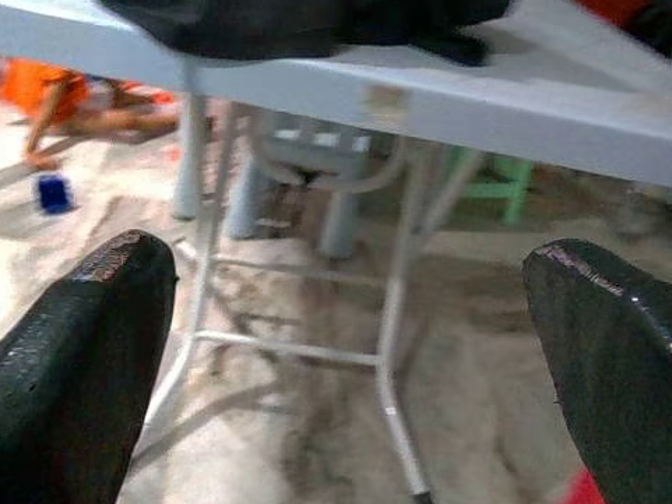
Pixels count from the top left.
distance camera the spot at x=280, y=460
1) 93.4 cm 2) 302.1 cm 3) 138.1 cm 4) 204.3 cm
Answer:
1) 93.4 cm
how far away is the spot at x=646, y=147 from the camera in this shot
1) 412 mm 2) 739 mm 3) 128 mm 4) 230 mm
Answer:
1) 412 mm
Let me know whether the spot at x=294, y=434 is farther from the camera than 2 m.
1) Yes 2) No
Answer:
2) No
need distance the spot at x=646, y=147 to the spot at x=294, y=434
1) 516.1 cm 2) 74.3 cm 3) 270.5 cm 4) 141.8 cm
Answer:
2) 74.3 cm
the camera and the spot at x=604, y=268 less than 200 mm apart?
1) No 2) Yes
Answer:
2) Yes
